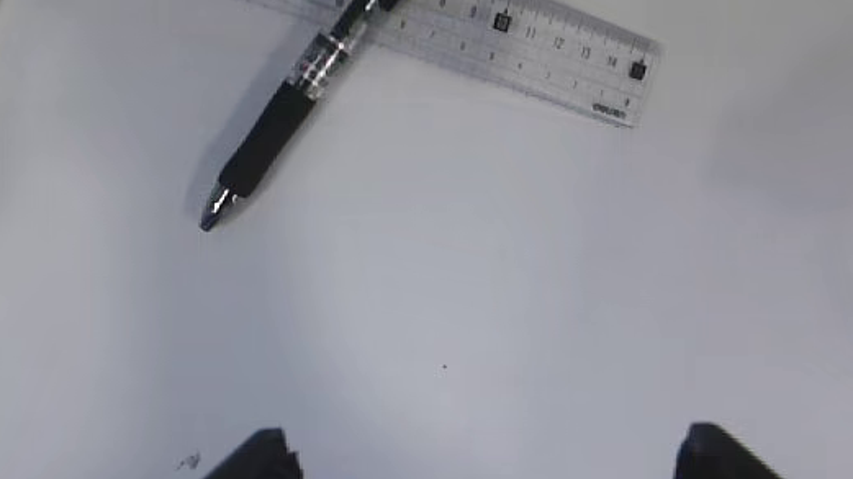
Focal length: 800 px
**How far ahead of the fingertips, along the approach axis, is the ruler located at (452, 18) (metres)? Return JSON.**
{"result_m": 0.17}

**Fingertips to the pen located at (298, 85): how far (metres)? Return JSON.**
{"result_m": 0.16}

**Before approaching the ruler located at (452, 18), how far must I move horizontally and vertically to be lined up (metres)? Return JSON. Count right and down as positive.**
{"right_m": -0.01, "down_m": -0.04}

